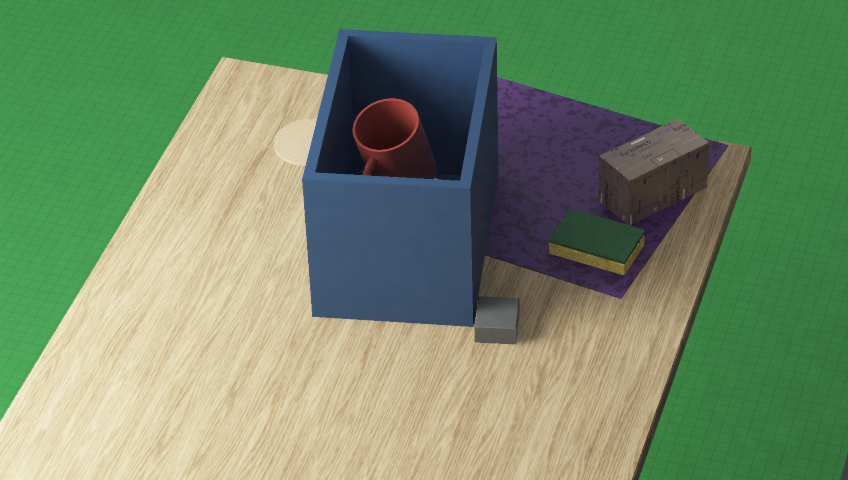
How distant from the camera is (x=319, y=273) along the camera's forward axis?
332.6 centimetres

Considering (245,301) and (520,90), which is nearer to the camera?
(245,301)

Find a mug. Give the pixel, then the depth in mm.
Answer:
(393,141), 3407 mm

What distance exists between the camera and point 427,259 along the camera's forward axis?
329.0 cm

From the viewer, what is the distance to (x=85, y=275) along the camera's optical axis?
15.652 ft

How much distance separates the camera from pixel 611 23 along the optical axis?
5.290 metres

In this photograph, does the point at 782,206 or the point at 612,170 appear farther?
the point at 782,206

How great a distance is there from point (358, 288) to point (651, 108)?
1.846 metres

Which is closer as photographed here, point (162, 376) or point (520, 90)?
point (162, 376)

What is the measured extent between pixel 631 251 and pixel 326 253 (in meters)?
0.393

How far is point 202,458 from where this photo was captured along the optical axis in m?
3.195

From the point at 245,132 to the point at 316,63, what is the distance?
61.86 inches

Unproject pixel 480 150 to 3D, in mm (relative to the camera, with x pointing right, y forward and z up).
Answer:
(68, 3309, 108)

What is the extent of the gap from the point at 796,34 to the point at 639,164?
6.106ft

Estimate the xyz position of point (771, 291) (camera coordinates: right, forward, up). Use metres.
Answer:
(0.596, 4.689, -0.088)

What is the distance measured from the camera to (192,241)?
11.458ft

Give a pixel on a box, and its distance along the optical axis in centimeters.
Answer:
[653, 171], 345.7 centimeters

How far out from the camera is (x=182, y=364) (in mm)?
3318

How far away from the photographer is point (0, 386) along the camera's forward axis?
14.970 feet
